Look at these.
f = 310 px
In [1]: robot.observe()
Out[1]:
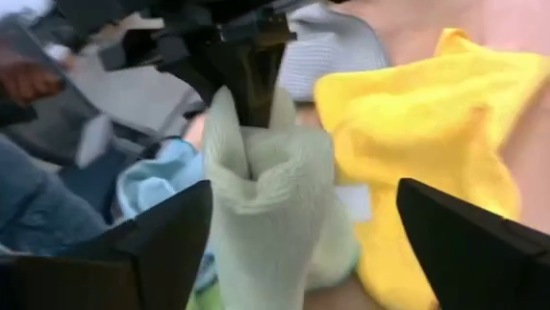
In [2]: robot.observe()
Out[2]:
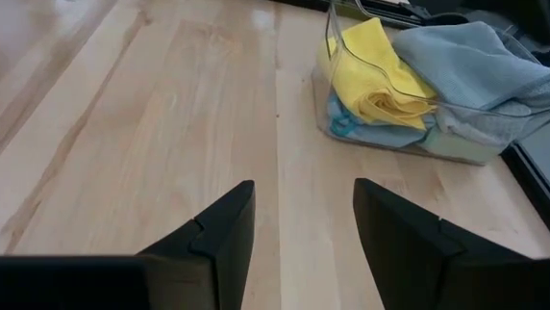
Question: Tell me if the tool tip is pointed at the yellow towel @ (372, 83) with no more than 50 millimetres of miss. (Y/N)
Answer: N

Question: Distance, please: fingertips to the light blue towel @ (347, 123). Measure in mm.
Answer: Distance is 251 millimetres.

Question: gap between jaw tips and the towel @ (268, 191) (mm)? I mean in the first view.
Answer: It measures 38 millimetres.

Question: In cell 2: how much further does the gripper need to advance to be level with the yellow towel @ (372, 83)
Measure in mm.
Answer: That'd be 211 millimetres.

